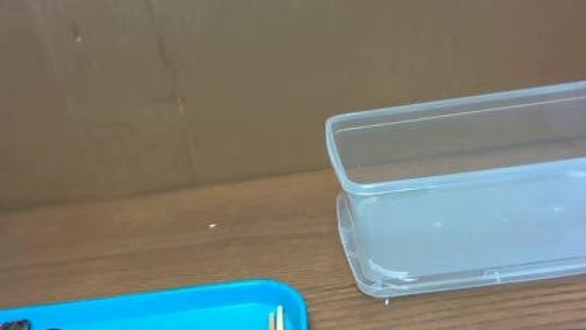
I want to know how far pixel column 191, row 165 is from the camera. In cm, please.
63.5
Which one's further back, pixel column 61, row 294 or pixel column 395, row 255?
pixel column 61, row 294
Please report the distance between the lens and pixel column 164, row 97. In cm, please.
59.3
How far is pixel column 60, row 266 from me, looking through this camera in cm?
49.1
